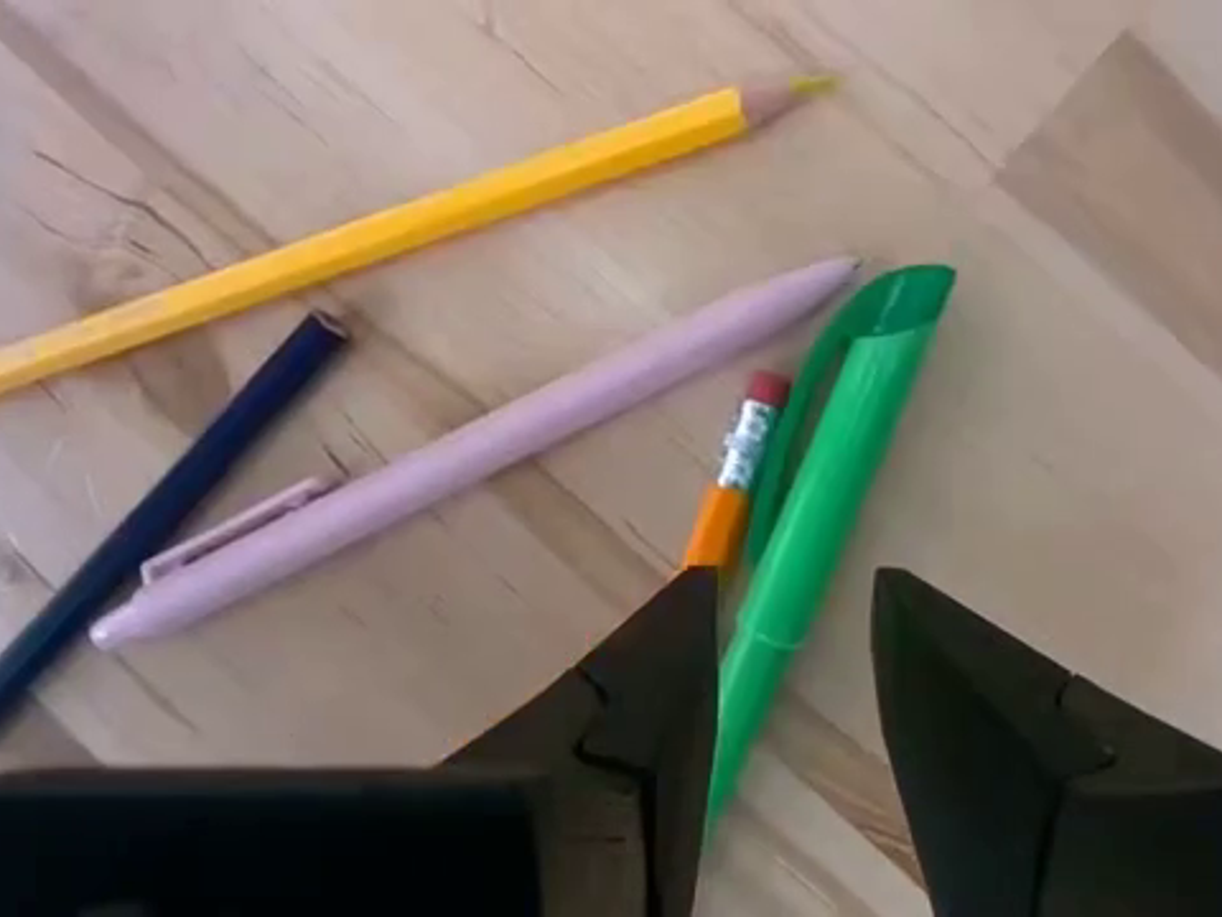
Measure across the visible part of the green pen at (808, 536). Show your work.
True size: about 1.6 cm
Endpoints: (751, 512), (842, 551)
Apparent size = sqrt((842 - 751)^2 + (551 - 512)^2) = 99 px
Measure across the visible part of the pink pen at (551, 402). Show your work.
True size: about 15.0 cm
Endpoints: (93, 630), (843, 257)
Apparent size = sqrt((843 - 93)^2 + (630 - 257)^2) = 838 px
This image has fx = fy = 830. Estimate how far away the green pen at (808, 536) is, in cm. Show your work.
Depth = focal length * true size / apparent size = 830 * 1.6 / 99 = 13.4 cm
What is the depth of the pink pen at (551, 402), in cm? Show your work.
Depth = focal length * true size / apparent size = 830 * 15.0 / 838 = 14.9 cm
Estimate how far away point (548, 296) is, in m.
0.144
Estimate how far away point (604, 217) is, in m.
0.143
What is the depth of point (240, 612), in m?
0.152
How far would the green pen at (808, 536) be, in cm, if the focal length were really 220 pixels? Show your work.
Depth = focal length * true size / apparent size = 220 * 1.6 / 99 = 3.6 cm
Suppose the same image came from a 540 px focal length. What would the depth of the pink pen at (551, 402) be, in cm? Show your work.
Depth = focal length * true size / apparent size = 540 * 15.0 / 838 = 9.7 cm
